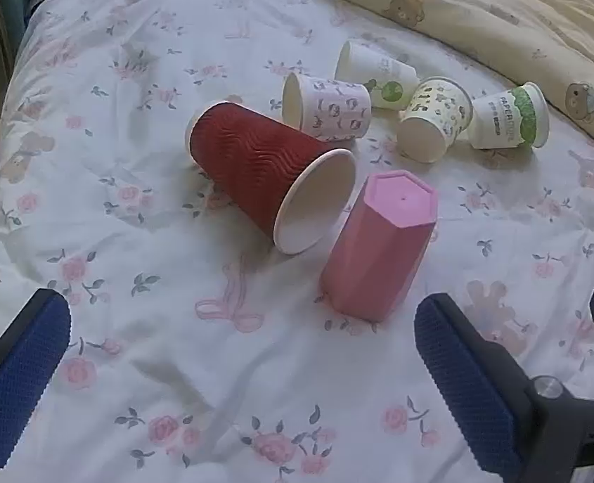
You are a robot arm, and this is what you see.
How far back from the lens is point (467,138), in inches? 17.5 inches.
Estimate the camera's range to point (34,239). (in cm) 28.3 centimeters.
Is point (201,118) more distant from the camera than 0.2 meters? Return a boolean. True
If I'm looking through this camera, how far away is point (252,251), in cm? 32.7 centimeters.
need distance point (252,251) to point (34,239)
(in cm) 16.8 centimeters.
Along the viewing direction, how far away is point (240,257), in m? 0.322 meters.
